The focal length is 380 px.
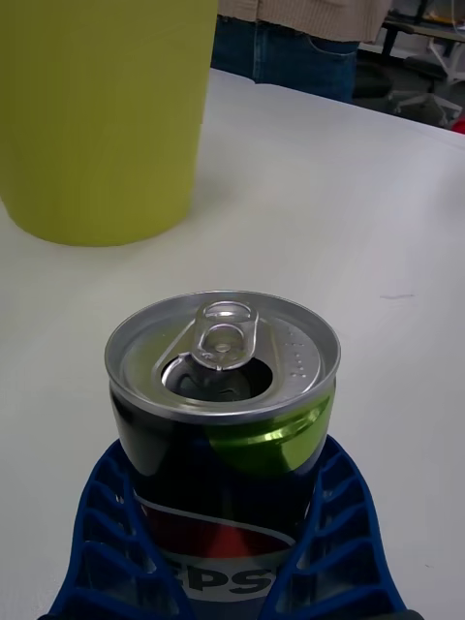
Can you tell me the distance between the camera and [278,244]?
12.40 inches

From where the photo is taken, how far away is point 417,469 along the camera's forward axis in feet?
0.612

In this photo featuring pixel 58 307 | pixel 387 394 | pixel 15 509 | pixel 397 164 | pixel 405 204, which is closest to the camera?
pixel 15 509

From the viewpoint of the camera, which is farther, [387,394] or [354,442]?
[387,394]

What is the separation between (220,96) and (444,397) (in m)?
0.568

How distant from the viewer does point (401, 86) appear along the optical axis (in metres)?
3.427

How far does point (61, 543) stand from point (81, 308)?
0.440ft

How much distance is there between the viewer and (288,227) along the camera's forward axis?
0.336m

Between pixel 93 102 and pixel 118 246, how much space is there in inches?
4.10

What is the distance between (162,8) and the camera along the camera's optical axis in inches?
7.70

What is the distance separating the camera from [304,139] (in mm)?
495

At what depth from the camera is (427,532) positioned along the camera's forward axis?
0.166 meters

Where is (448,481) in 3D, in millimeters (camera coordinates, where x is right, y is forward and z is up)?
(105, 183, -82)

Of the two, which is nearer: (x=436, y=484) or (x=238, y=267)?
(x=436, y=484)

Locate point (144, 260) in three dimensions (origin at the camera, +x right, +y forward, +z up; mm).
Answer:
(-64, 282, 39)

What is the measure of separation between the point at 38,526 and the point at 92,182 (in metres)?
0.196

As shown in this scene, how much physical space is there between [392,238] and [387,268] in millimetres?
50

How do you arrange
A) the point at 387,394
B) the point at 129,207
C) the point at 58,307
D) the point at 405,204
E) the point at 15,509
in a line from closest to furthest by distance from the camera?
the point at 15,509
the point at 387,394
the point at 58,307
the point at 129,207
the point at 405,204

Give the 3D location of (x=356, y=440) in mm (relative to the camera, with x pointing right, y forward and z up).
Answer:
(64, 194, -66)

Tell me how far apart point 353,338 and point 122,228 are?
7.13 inches

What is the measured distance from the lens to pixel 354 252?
318 mm

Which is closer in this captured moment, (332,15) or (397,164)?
(397,164)

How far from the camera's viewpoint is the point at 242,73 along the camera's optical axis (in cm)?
71.6
